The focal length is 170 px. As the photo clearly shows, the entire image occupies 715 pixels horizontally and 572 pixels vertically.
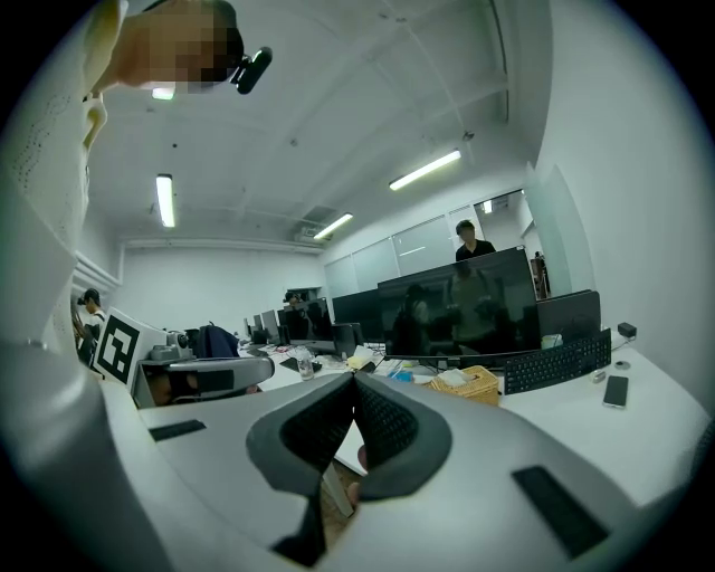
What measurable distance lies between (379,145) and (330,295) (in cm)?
405.8

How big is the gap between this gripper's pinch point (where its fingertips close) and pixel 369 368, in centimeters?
82.2

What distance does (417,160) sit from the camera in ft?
9.181

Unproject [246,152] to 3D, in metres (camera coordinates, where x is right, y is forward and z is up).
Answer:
(-1.682, 1.864, 2.065)

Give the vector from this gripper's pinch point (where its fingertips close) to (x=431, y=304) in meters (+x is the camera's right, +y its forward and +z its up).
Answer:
(0.304, 0.529, -0.012)

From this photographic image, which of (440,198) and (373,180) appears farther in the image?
(373,180)

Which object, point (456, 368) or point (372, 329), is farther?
point (372, 329)

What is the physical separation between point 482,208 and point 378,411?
366.0cm

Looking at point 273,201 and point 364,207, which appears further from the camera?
point 364,207

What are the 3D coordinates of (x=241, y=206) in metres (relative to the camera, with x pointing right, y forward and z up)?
(-2.450, 2.964, 1.750)

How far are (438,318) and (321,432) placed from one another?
64.1 cm

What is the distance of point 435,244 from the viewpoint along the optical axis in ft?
10.064

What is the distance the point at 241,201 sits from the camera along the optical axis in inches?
111.82

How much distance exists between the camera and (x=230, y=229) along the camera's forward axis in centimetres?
346.4

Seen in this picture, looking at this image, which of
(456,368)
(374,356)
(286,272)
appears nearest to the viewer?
(456,368)

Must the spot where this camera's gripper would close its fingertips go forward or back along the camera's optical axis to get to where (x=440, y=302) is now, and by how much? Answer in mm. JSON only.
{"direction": "forward", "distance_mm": 506}

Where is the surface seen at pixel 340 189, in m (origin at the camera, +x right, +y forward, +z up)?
(-0.380, 3.460, 2.229)

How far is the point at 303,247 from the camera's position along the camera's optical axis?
186.46 inches

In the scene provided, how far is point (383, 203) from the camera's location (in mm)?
3666

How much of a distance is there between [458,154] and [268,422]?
3.158 metres

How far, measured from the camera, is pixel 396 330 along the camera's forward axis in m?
0.731

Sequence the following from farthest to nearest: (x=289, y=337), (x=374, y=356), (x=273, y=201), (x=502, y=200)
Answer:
1. (x=273, y=201)
2. (x=502, y=200)
3. (x=289, y=337)
4. (x=374, y=356)

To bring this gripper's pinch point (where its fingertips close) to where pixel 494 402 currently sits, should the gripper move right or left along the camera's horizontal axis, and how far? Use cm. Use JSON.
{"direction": "right", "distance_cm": 40.4}

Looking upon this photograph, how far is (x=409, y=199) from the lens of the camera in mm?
3276

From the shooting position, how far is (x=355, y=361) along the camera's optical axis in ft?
3.080

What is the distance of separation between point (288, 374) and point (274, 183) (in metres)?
3.346

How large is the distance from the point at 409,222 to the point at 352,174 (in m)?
1.547
